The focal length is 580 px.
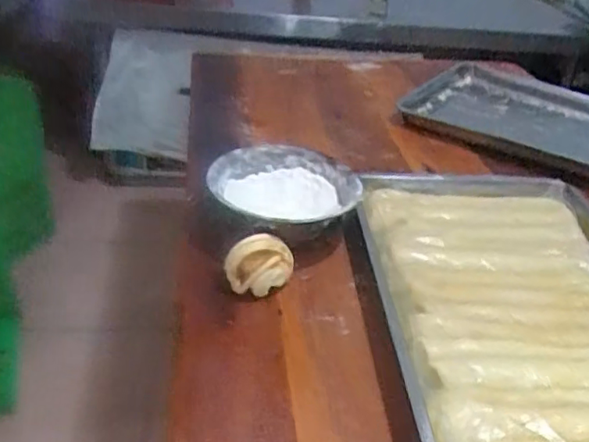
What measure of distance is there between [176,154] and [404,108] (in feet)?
3.611

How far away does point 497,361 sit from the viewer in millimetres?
663

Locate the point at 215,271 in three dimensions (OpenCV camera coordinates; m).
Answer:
(-0.104, 0.067, 0.776)

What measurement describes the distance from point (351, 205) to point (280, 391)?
0.322 meters

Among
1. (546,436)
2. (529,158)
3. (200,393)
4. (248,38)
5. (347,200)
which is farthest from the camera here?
(248,38)

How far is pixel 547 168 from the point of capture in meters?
1.183

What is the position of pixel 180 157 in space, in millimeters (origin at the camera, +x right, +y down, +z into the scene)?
(-432, -240, 2208)

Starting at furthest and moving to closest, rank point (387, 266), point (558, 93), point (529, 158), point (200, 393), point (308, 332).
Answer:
point (558, 93)
point (529, 158)
point (387, 266)
point (308, 332)
point (200, 393)

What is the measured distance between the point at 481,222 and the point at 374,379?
0.383m

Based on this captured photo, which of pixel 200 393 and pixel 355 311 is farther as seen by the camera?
pixel 355 311

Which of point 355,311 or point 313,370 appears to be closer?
point 313,370

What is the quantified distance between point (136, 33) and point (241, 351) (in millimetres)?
1644

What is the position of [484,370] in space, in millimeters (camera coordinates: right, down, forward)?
(211, 166, 648)

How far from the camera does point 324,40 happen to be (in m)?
2.000

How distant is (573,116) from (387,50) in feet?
2.634

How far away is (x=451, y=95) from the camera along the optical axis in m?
1.478

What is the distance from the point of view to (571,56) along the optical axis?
226.7 cm

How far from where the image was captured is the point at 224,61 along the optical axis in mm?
1686

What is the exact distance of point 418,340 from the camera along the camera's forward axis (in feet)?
2.218

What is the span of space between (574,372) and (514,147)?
2.150 feet

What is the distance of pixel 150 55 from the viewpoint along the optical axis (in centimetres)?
202.8

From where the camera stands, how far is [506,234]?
0.903 meters

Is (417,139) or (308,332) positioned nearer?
(308,332)
